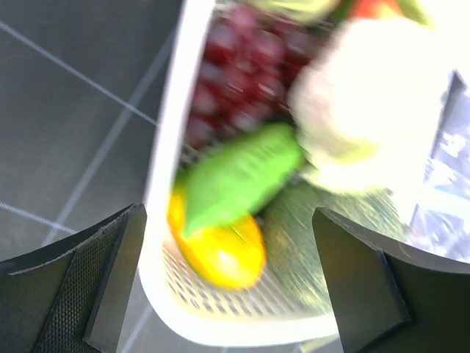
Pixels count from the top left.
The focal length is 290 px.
What depth would a depth sensor at the camera report for the dark green melon (mm)? 210 millimetres
Is the dark green melon positioned to the left or right of the gripper in this frame? Right
